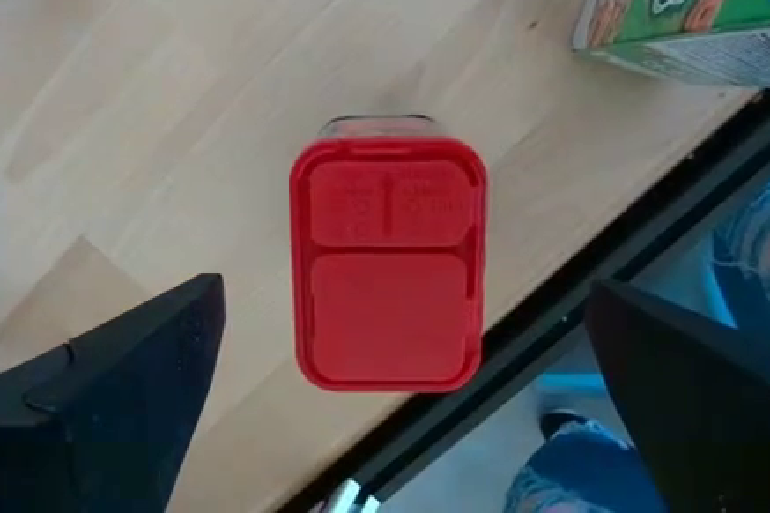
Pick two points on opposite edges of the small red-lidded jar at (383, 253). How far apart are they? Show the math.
Real size ≈ 4.7 cm
Edge pixels: (293, 253), (483, 253)
Size in the image = 483 - 293 = 190 px
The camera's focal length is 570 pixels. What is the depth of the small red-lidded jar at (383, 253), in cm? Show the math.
Depth = focal length · real size / size in the image = 570 · 4.7 / 190 = 14.1 cm
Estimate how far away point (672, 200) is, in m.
0.216
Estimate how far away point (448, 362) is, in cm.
14.4
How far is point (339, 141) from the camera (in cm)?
13.6
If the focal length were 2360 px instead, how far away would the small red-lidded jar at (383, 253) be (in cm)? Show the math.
Depth = focal length · real size / size in the image = 2360 · 4.7 / 190 = 58.4 cm
